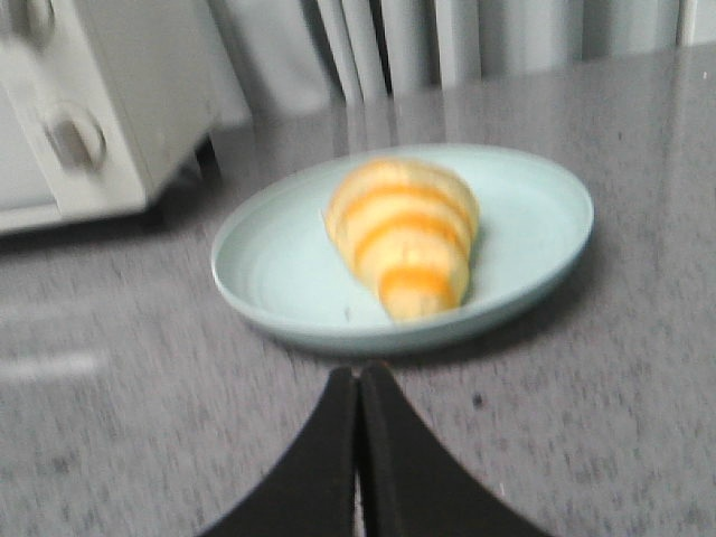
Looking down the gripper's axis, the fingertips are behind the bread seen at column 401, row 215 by 0.16 meters.
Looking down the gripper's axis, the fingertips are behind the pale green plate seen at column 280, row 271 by 0.20 meters.
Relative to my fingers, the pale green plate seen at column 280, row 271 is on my left.
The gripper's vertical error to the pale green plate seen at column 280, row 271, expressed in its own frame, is 0.05 meters down.
